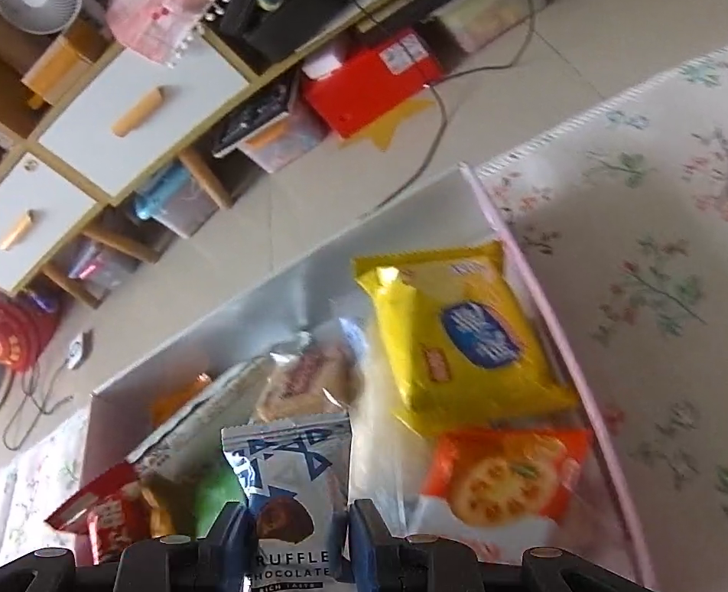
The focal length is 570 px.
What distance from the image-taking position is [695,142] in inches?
9.19

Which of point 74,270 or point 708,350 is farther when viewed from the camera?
point 74,270

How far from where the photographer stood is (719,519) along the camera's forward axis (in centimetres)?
15.1

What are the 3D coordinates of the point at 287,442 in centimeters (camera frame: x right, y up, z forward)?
(-1.6, -3.1, 11.8)

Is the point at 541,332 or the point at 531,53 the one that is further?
the point at 531,53

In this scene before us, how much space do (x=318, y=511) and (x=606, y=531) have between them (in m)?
0.099

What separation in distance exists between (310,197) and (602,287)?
806mm

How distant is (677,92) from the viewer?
254 mm

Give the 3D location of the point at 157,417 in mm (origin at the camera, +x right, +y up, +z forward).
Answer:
(-123, -71, 321)

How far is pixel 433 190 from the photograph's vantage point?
24.9cm

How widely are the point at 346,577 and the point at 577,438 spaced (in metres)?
0.090

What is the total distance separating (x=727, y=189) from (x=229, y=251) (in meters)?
0.934

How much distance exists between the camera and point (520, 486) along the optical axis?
15.9 centimetres

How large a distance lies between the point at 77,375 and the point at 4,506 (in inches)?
32.38

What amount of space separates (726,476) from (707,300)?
69 millimetres

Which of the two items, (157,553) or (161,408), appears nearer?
(157,553)

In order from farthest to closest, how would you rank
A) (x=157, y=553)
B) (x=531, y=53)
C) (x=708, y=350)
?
1. (x=531, y=53)
2. (x=708, y=350)
3. (x=157, y=553)

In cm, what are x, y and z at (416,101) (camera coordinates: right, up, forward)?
(9.7, 34.4, 96.6)

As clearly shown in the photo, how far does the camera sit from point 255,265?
974mm

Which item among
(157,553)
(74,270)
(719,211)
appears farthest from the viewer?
(74,270)

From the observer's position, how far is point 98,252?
1.165 metres

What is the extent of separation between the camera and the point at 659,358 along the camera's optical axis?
19.4 centimetres

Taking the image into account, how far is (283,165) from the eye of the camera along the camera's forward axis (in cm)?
108.8
